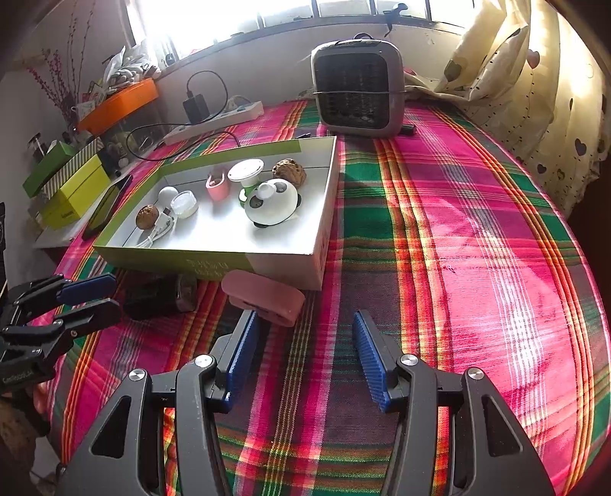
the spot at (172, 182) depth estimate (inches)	10.8
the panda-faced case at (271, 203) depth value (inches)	7.1
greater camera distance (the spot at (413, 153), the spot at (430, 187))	spot at (413, 153)
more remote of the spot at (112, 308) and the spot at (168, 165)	spot at (168, 165)
